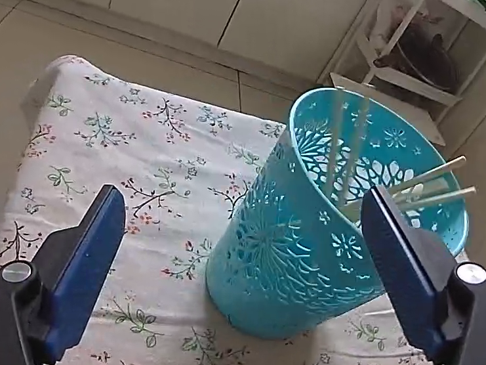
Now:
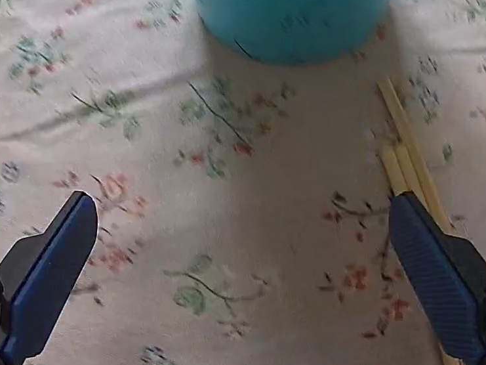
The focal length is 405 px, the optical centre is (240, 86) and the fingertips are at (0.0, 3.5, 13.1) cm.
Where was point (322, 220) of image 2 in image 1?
out of view
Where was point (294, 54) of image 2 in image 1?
[258, 334]
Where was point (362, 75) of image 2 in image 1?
[288, 354]
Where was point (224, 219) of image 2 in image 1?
out of view
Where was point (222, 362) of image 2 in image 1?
out of view
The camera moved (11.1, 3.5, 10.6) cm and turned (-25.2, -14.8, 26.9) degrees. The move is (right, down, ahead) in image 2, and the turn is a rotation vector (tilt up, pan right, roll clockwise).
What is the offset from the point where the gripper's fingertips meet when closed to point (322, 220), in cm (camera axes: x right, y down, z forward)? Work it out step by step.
In image 1: out of view, so can't triangulate
Depth by eye: about 14.4 cm
Right of the camera: about 3.1 cm
Down from the camera: about 5.0 cm
From the fingertips = (right, down, depth) - fingertips = (3.1, 5.0, 14.4) - (0.0, 3.5, 13.1) = (3.1, 1.5, 1.3) cm
If I closed now, would that point be between the fingertips? no
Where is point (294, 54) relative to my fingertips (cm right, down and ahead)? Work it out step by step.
In image 1: (258, 334)
Lens distortion: too large to triangulate
Depth by eye: about 17.3 cm
Right of the camera = (x - centre x) * depth / focal length = (294 - 240) * 17.3 / 405 = 2.3 cm
Down from the camera = (y - centre y) * depth / focal length = (54 - 86) * 17.3 / 405 = -1.4 cm
From the fingertips = (right, down, depth) - fingertips = (2.3, -1.4, 17.3) - (0.0, 3.5, 13.1) = (2.3, -4.9, 4.2) cm
If I closed now, would that point be between the fingertips? no
